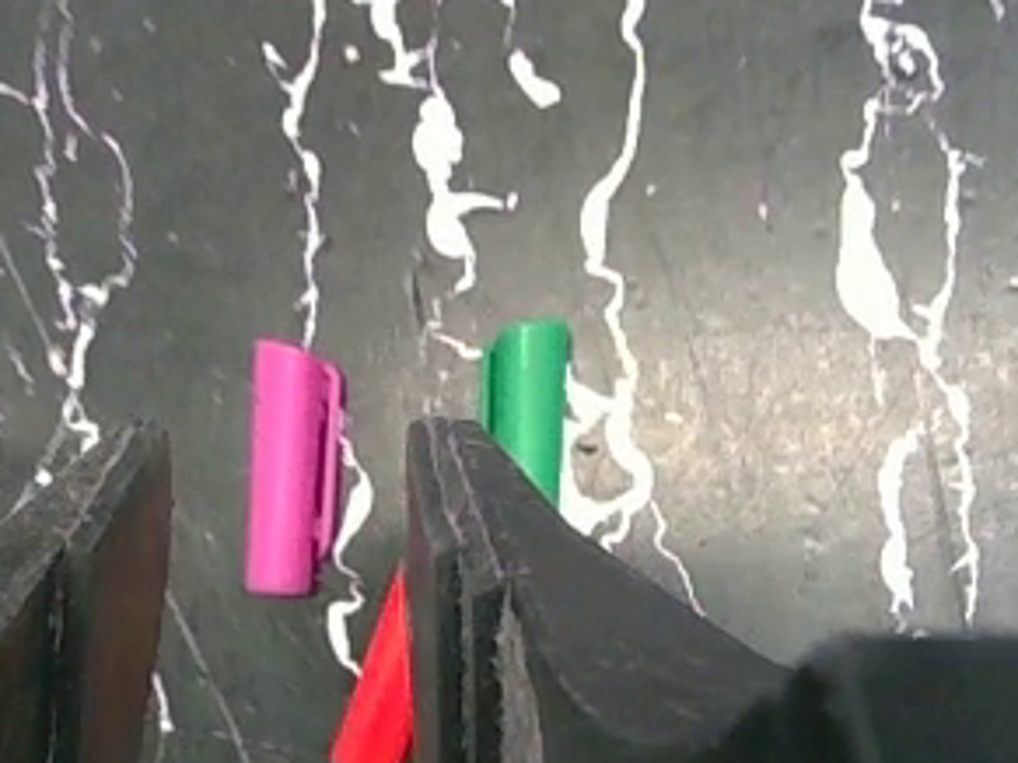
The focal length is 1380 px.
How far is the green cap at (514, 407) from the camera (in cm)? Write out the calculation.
True size ≈ 1.4 cm
Edges: (482, 406), (566, 411)
Size in pixels = √((566 − 482)² + (411 − 406)²) = 84 px
Distance from the camera = focal length × true size ÷ size in pixels = 1380 × 1.4 ÷ 84 = 23.0 cm
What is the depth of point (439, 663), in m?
0.110
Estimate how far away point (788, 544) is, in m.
0.219
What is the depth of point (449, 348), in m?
0.237
